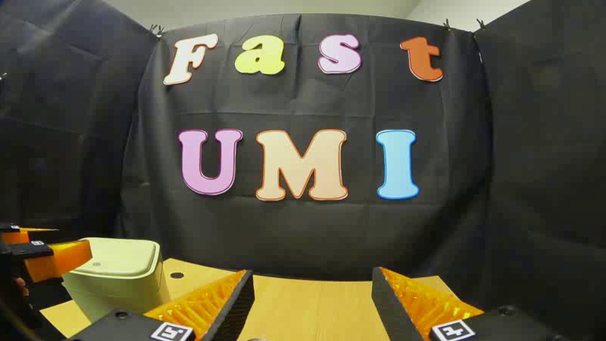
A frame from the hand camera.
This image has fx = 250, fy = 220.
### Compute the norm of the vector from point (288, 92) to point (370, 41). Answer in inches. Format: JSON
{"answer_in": 20}

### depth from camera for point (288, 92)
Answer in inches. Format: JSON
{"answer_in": 40}

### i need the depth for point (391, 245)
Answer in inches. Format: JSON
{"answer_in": 34}

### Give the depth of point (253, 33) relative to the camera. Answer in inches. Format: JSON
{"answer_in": 43}

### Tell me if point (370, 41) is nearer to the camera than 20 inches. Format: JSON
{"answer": false}

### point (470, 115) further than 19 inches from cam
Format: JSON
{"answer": true}

